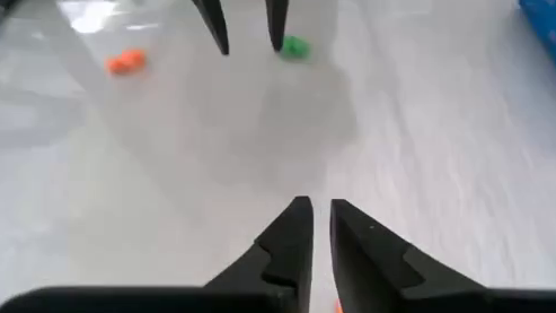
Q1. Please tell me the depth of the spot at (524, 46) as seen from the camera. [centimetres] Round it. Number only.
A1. 32

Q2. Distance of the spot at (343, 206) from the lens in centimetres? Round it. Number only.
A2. 10

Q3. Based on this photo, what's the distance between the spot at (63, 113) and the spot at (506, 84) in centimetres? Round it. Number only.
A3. 39

